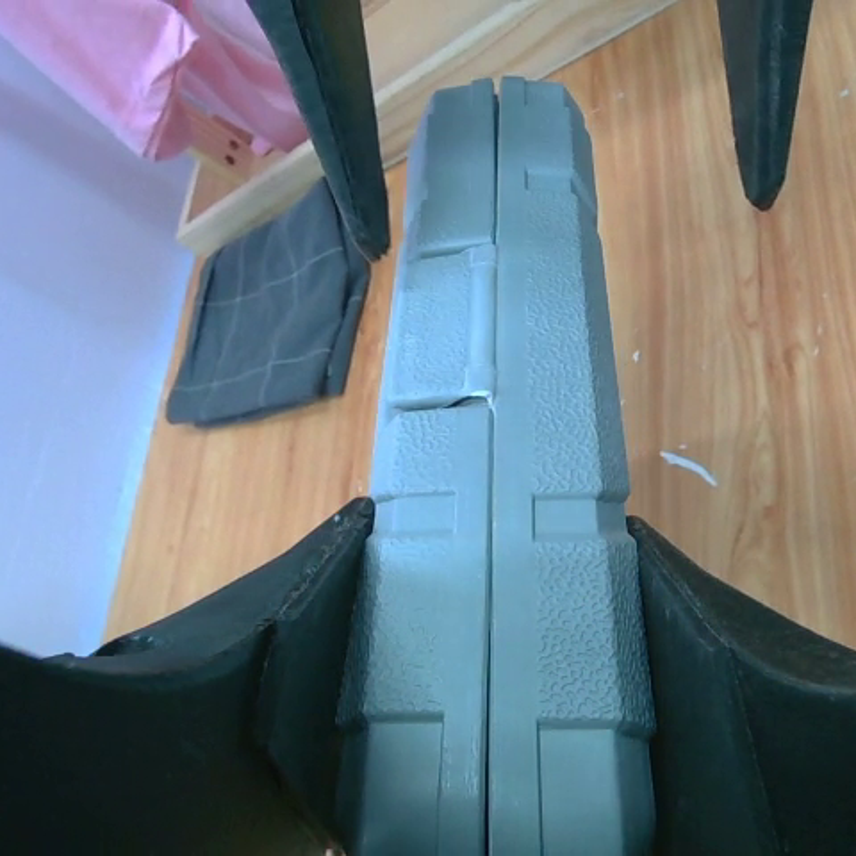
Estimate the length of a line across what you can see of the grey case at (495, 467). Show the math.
True size ~ 4.4 cm
Edges: (373, 467), (625, 467)
Apparent size = 625 - 373 = 252 px
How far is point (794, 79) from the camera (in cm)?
12.2
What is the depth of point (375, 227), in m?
0.14
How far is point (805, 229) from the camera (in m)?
0.33
